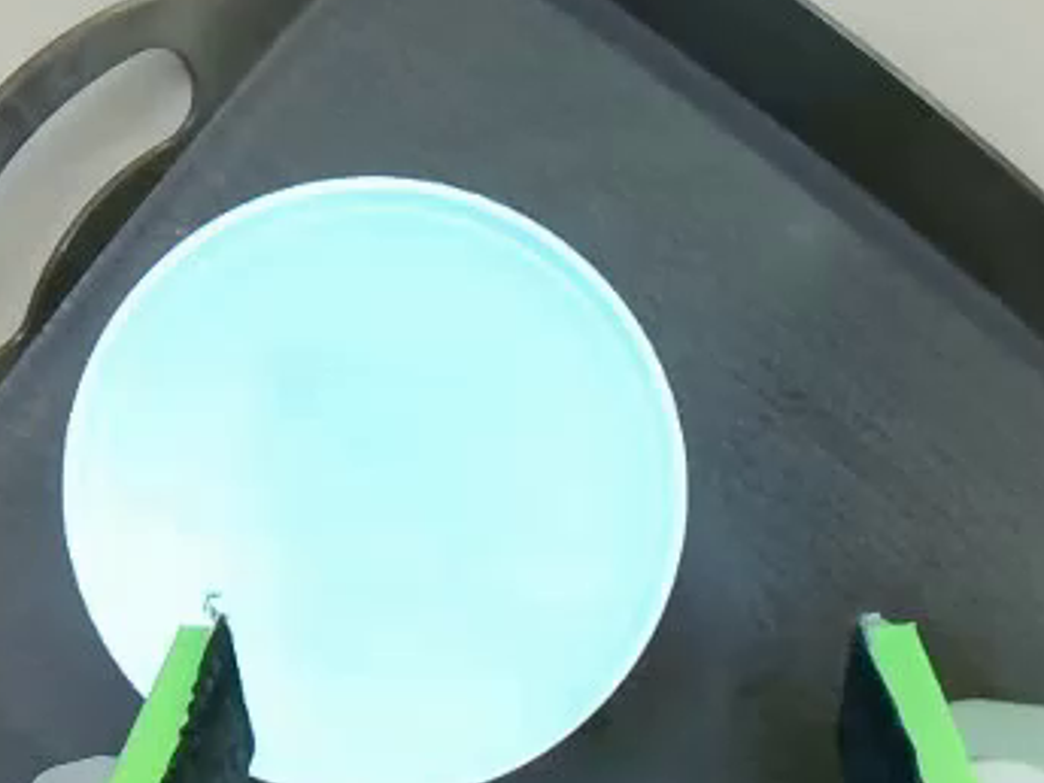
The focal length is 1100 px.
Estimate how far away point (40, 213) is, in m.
0.249
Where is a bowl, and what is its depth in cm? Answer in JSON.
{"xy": [374, 487], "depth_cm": 19.3}
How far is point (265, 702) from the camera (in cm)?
18.5
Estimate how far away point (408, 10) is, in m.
0.264
